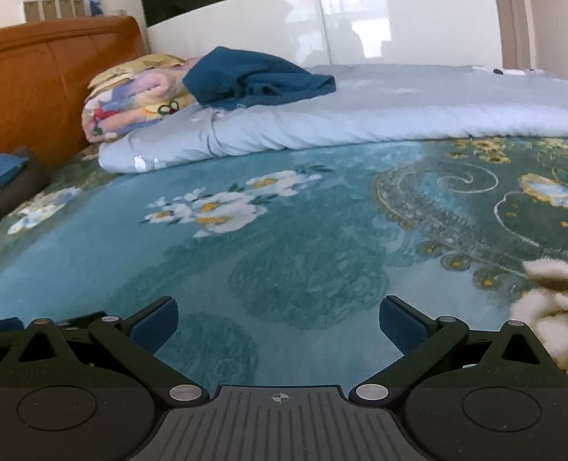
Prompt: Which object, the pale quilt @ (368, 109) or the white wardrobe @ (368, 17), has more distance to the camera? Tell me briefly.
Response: The white wardrobe.

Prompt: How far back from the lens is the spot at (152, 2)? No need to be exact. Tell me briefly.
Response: About 144 centimetres.

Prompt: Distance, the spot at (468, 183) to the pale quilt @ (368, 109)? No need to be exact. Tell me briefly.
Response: Straight line: 22 centimetres.

